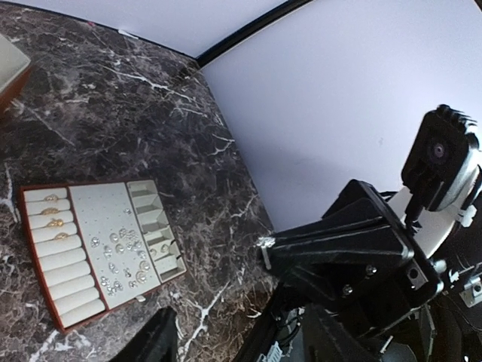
Q1. Hey, the gripper's getting a bit close to the brown jewelry box near <22, 205> — which way should it scoot sideways to back off?
A1. right

Q2. Versus the brown jewelry box near <22, 205>, is the wooden jewelry box near <104, 248> further right or further left in the image?
A2. right

